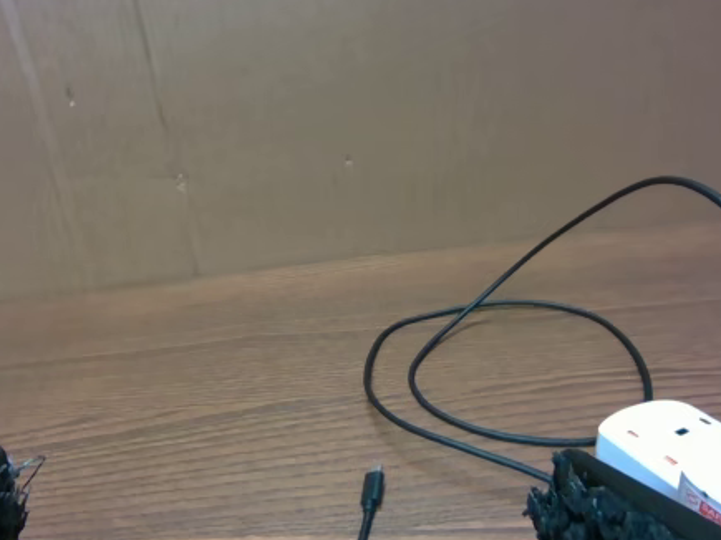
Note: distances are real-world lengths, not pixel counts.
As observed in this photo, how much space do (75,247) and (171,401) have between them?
31.5 cm

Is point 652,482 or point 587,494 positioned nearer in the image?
point 587,494

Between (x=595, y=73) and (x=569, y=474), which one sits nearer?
(x=569, y=474)

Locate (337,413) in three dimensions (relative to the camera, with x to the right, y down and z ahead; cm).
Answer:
(-1.8, 10.5, 39.2)

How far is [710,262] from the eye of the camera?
543 mm

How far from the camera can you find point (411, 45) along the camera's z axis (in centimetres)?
56.0

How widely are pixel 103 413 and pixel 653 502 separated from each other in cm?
42.7

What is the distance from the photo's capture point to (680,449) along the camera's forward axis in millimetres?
303

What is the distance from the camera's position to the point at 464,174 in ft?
2.019

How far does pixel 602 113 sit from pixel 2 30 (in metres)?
0.640

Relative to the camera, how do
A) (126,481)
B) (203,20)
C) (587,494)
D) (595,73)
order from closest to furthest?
(587,494) < (126,481) < (203,20) < (595,73)

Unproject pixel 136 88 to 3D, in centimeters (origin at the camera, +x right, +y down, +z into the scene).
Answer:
(-24.3, -19.8, 56.0)

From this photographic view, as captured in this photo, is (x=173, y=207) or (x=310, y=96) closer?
(x=310, y=96)

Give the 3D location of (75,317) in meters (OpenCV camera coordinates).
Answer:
(-0.327, 0.054, 0.580)

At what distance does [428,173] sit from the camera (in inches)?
24.12

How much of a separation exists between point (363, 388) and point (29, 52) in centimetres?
50.0

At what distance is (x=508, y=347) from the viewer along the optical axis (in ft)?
1.472

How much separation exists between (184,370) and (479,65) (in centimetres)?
42.1

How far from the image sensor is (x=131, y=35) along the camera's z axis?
0.540 metres

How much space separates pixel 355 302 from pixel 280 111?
22.2 cm

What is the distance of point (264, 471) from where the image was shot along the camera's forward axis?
1.128 ft

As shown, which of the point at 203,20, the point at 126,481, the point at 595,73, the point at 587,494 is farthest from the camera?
the point at 595,73

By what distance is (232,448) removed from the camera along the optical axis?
0.367 meters
